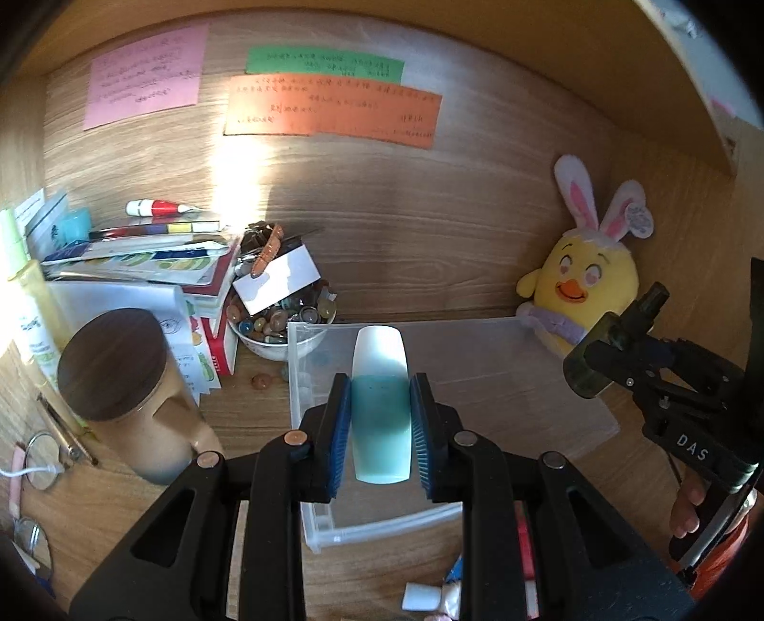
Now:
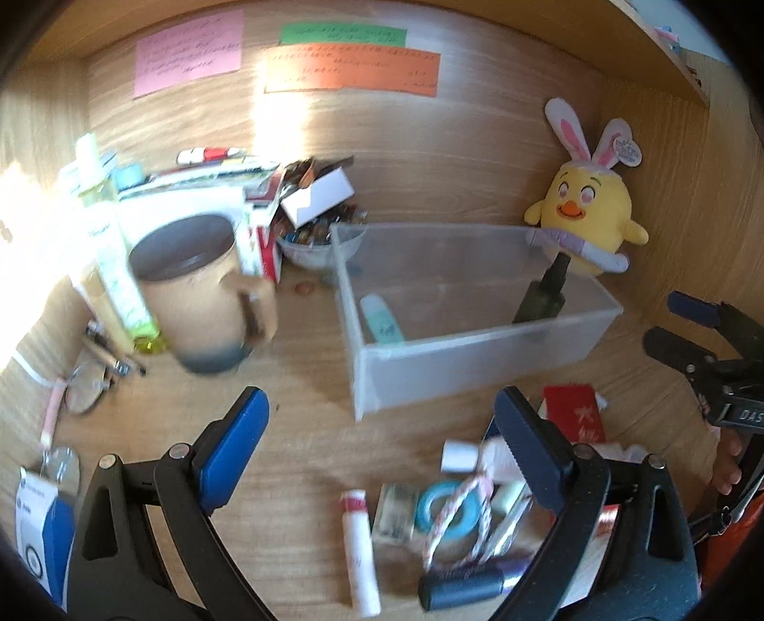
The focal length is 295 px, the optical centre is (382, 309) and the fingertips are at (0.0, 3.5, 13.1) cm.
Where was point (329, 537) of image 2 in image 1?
out of view
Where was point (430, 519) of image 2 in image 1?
out of view
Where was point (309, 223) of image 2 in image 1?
[266, 310]
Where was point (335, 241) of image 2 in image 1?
[293, 342]
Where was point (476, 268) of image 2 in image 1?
[457, 363]
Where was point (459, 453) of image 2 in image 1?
[421, 595]
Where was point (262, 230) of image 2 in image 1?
[210, 321]
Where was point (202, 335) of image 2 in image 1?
[143, 460]
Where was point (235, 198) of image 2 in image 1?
[170, 299]
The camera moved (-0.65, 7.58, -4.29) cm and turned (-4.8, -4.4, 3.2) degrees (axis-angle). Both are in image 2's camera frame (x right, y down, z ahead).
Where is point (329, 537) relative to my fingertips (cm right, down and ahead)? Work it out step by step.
Same point in image 1: out of view, so can't triangulate
Depth ≈ 13.9 cm
Right of the camera ≈ -3.2 cm
Down from the camera ≈ 14.0 cm
Offset = (right, down, depth) - fingertips = (-3.2, 14.0, 13.9) - (0.0, 3.5, 13.1) = (-3.2, 10.5, 0.8) cm
Would the fingertips close on that exact spot? no
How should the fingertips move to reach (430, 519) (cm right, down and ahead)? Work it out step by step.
Same point in image 1: out of view, so can't triangulate
Depth ≈ 14.2 cm
Right of the camera ≈ 2.9 cm
Down from the camera ≈ 12.6 cm
Offset = (right, down, depth) - fingertips = (2.9, 12.6, 14.2) - (0.0, 3.5, 13.1) = (2.9, 9.1, 1.1) cm
Would the fingertips close on that exact spot? no
